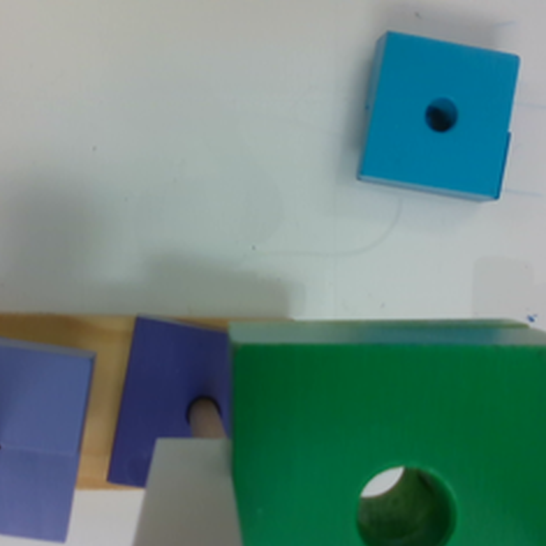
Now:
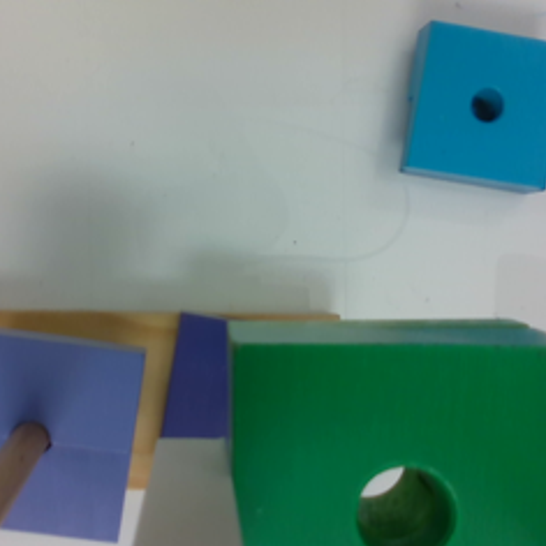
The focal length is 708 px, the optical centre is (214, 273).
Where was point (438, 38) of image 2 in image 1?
[394, 48]
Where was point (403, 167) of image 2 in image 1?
[359, 176]
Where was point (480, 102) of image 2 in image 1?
[434, 112]
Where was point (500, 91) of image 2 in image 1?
[455, 101]
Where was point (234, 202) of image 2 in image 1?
[194, 208]
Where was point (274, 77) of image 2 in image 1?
[234, 85]
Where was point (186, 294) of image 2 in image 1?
[146, 298]
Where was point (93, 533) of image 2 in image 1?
[41, 533]
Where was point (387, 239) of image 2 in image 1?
[345, 245]
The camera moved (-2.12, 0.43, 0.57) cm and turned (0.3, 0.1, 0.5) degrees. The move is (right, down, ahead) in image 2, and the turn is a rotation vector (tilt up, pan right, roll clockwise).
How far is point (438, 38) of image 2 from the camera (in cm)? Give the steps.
Match in image 1: (394, 48)
Lens distortion: small
Without the rotation = (394, 48) rotated by (-0.3, -0.1, -0.5) degrees = (390, 51)
Disparity in x = 390 - 438 = -48 px
Pixels from centre = 390 - 214 = 176 px
Depth = (focal length * move right - pixels from centre * move ahead) / disparity = (708 * (-2.12) - 176 * 0.57) / (-48) = (-1500.96 - 100.32) / (-48) = -1601.28 / (-48) = 33.4 cm
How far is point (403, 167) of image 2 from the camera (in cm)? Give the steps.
Match in image 1: (359, 176)
Lens distortion: small
Without the rotation = (359, 176) rotated by (-0.3, -0.1, -0.5) degrees = (357, 179)
Disparity in x = 357 - 403 = -46 px
Pixels from centre = 357 - 214 = 143 px
Depth = (focal length * move right - pixels from centre * move ahead) / disparity = (708 * (-2.12) - 143 * 0.57) / (-46) = (-1500.96 - 81.51) / (-46) = -1582.47 / (-46) = 34.4 cm
